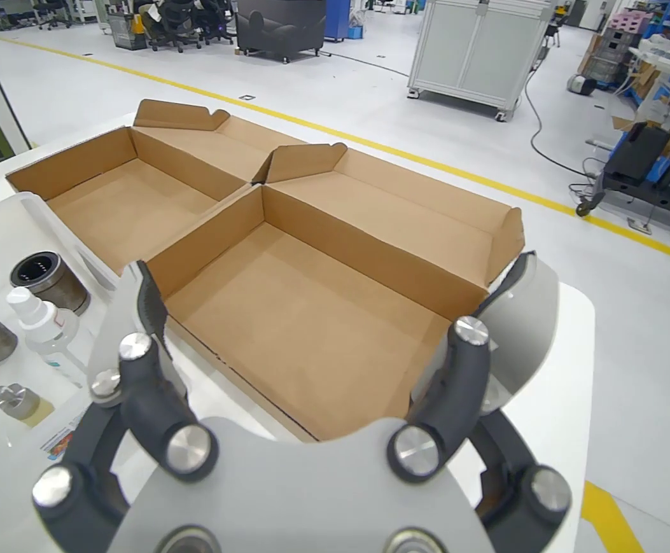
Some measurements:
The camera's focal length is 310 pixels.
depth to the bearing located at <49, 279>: 0.3 metres
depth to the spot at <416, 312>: 0.4 metres
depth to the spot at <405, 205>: 0.5 metres
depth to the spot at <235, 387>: 0.3 metres
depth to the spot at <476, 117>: 2.6 metres
